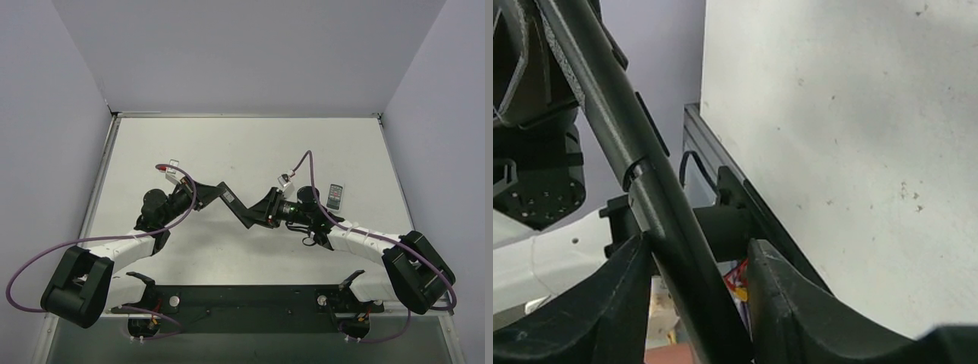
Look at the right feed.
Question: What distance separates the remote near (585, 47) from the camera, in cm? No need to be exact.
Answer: 13 centimetres.

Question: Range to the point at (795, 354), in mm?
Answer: 78 millimetres.

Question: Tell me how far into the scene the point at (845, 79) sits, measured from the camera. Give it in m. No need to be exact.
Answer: 0.34 metres.

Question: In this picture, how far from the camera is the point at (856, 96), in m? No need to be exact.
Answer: 0.33 metres.

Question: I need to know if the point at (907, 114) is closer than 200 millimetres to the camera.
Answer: Nope.

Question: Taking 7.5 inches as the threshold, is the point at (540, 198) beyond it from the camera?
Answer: Yep.

